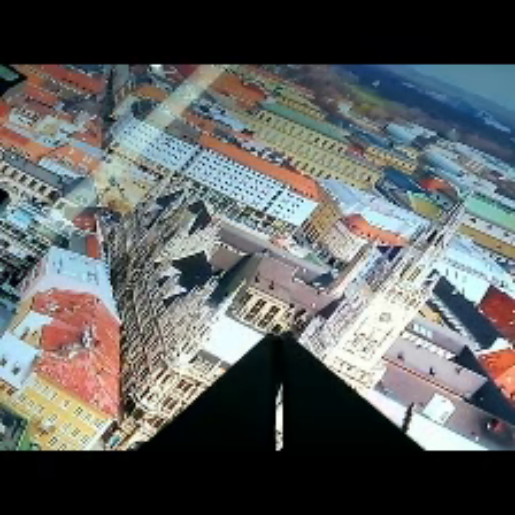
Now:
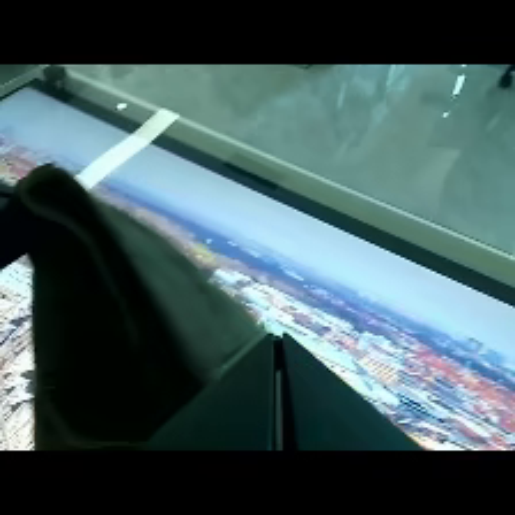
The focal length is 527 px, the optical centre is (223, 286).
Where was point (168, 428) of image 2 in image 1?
on the gripper
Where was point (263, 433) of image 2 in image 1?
on the gripper
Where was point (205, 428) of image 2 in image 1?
on the gripper
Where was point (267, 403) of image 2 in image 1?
on the gripper
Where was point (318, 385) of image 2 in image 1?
on the gripper
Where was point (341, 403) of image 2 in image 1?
on the gripper
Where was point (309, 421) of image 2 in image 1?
on the gripper
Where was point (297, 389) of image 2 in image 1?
on the gripper
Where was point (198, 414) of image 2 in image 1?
on the gripper
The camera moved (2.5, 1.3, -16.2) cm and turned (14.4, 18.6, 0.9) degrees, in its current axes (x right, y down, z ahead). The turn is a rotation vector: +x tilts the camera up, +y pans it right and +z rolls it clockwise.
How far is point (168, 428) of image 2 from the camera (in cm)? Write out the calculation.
Same point in image 1: it moves with the camera, so can't triangulate
Depth ≈ 10.6 cm
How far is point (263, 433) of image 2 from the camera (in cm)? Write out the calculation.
Same point in image 1: it moves with the camera, so can't triangulate
Depth ≈ 10.5 cm
